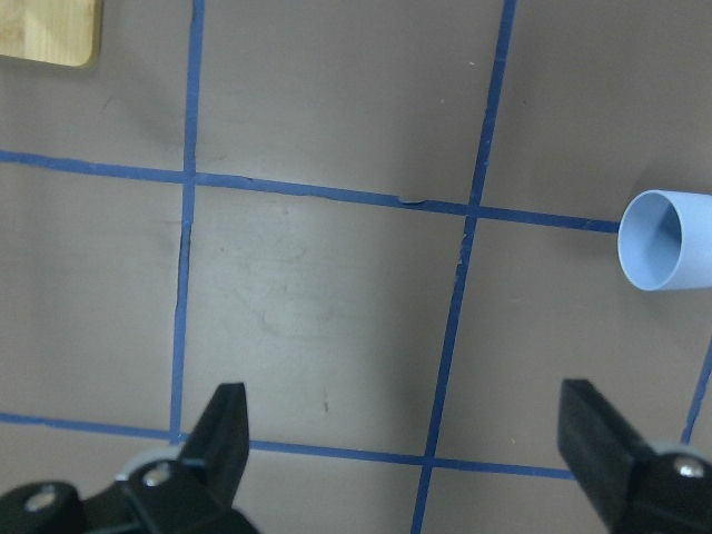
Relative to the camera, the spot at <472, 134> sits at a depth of 0.425 m.
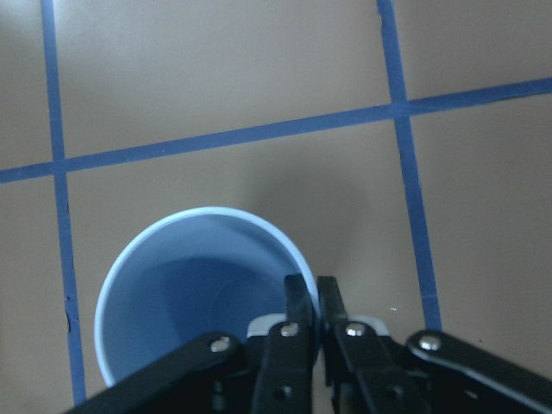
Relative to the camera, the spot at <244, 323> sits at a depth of 0.237 m.
